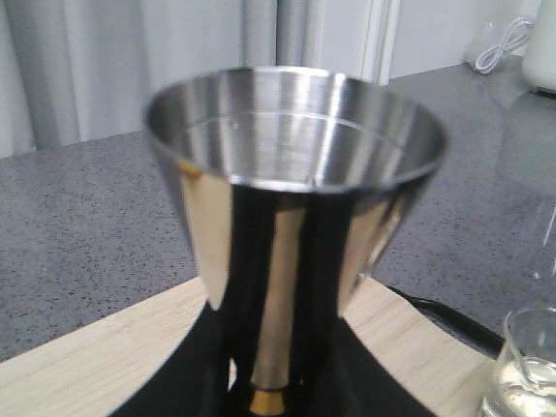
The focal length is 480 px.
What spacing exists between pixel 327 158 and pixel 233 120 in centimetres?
2.2

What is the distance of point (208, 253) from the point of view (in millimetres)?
74

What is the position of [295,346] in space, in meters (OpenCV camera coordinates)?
(0.003, 0.024, 0.083)

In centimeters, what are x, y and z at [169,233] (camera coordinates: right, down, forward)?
(-8.9, 2.1, 39.5)

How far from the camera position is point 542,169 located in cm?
55.7

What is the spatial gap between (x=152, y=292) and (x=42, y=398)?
10.7 centimetres

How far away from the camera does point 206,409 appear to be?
0.227 feet

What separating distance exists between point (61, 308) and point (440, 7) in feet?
2.91

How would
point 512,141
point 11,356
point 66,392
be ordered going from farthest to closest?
point 512,141 → point 11,356 → point 66,392

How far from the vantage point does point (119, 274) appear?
346mm

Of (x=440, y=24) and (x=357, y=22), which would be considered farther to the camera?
(x=440, y=24)

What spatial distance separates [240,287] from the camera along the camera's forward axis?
7.5 centimetres

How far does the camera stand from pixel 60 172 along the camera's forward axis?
0.48m

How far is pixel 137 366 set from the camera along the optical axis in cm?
25.1

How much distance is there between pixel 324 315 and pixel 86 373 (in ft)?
0.68

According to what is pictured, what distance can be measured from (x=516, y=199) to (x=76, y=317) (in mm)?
414

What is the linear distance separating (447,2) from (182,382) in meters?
1.02

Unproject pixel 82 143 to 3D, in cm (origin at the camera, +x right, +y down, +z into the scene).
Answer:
(-22.7, -7.6, 55.3)

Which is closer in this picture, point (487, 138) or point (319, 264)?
point (319, 264)

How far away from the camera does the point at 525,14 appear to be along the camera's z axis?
1.11 metres

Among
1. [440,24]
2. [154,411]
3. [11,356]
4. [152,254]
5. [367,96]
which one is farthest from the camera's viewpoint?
[440,24]

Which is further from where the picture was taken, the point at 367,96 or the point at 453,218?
the point at 453,218

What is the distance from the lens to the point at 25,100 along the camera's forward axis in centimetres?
50.4
